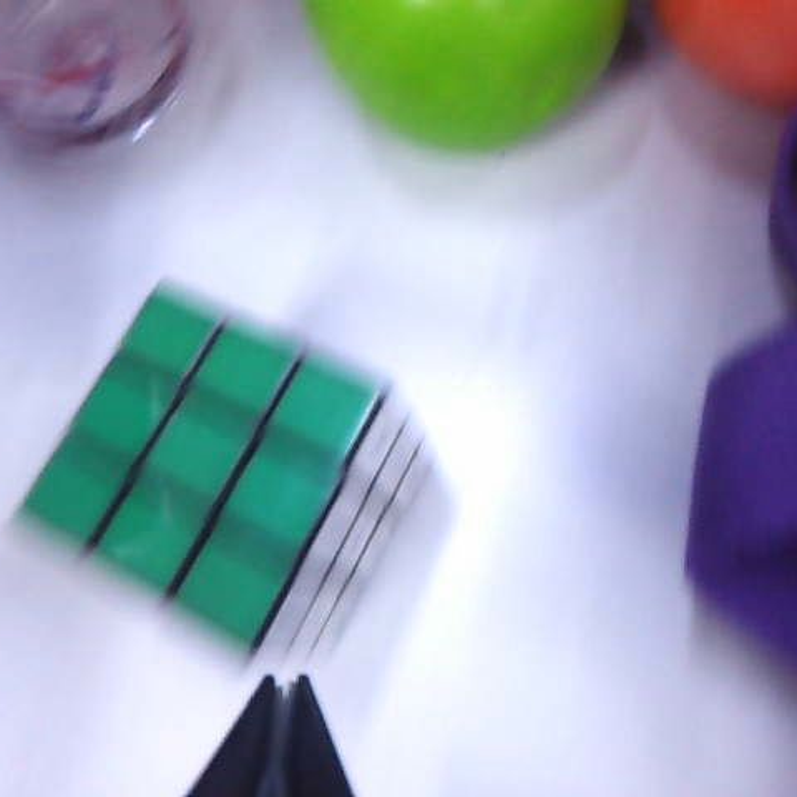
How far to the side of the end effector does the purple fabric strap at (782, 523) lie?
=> Best guess: 7.8 centimetres to the right.
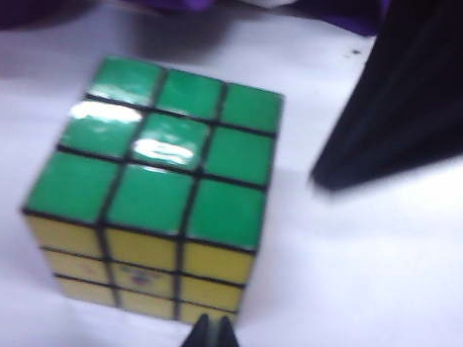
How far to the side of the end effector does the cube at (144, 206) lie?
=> Best guess: 1.8 centimetres to the left.
